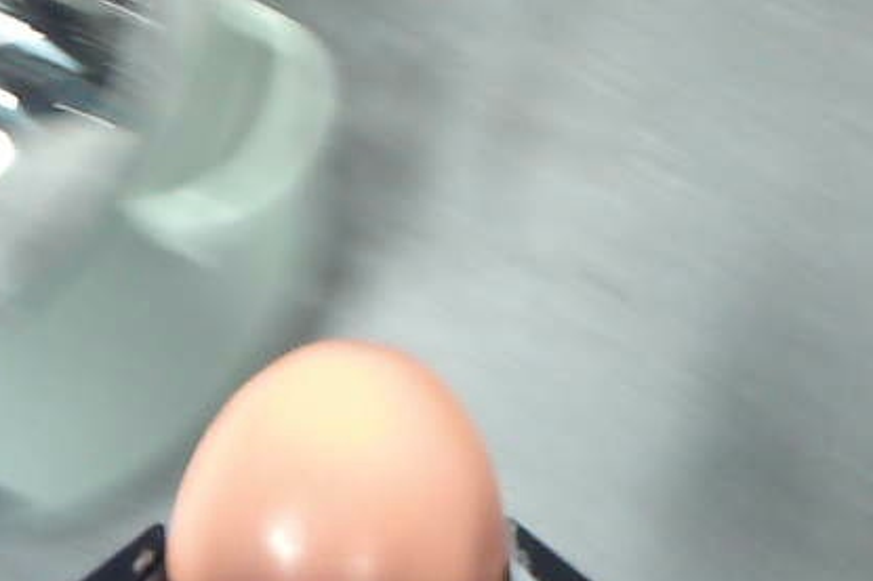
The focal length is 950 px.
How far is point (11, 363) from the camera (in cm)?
25.7
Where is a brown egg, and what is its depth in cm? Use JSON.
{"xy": [339, 556], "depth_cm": 10.1}
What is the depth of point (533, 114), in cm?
37.3
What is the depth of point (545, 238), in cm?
35.2
